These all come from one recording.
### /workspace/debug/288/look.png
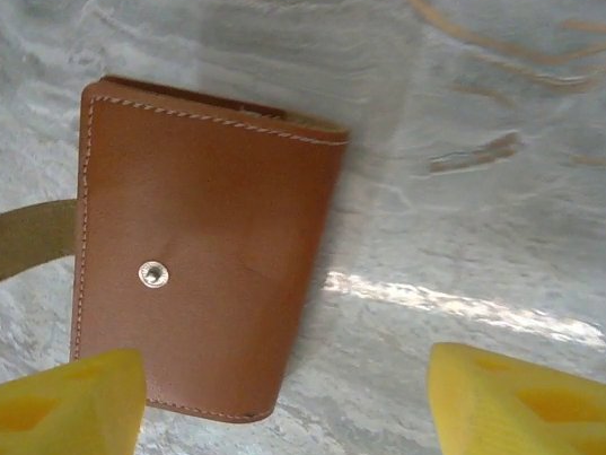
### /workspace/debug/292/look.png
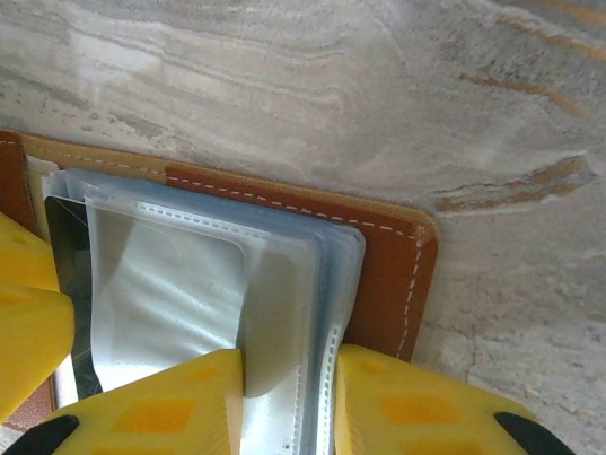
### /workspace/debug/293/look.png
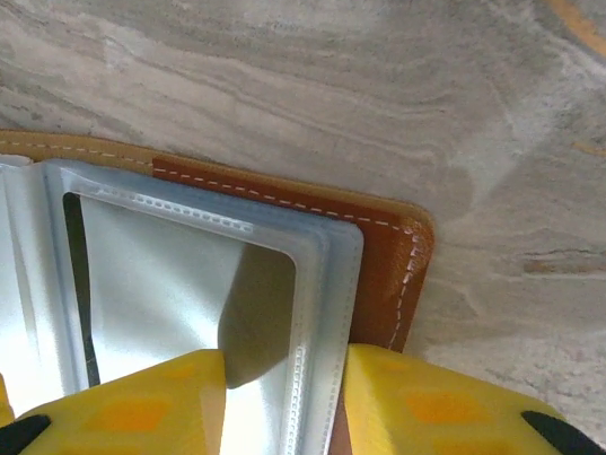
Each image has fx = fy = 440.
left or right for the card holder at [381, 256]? right
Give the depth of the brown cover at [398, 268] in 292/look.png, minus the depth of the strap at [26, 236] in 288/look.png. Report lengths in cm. -4.8
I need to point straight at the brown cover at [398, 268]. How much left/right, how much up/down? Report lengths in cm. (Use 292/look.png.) 2.1 to the right and 2.4 up
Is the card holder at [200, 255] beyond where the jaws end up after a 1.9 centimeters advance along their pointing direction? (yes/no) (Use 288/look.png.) yes
